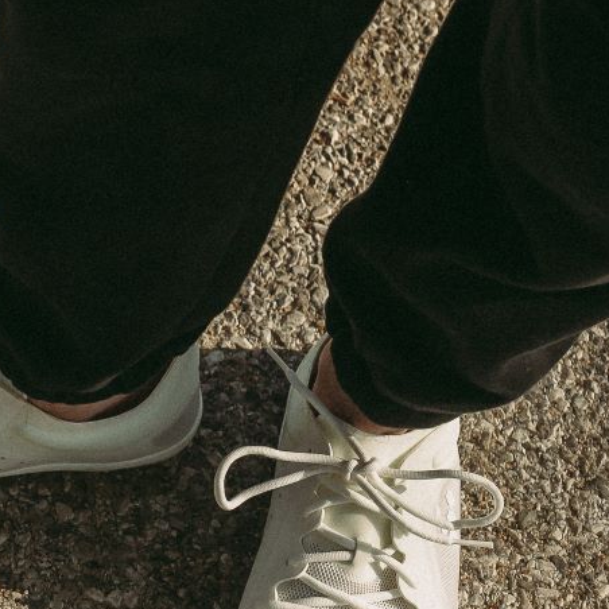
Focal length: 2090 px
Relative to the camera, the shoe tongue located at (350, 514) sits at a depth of 94 cm.
